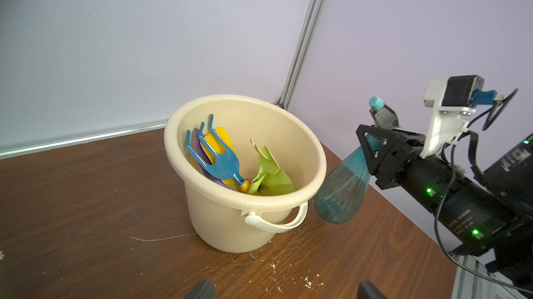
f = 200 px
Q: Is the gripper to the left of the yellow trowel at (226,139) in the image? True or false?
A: false
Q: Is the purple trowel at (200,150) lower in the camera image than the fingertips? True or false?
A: false
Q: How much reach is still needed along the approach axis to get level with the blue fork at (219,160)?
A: 225 millimeters
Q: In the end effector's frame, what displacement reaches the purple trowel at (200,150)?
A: left 126 millimeters, down 24 millimeters and forward 221 millimeters
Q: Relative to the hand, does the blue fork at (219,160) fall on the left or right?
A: left
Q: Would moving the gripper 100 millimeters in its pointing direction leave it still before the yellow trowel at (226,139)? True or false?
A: true
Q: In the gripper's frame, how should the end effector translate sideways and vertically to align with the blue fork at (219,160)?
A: left 101 millimeters and down 42 millimeters
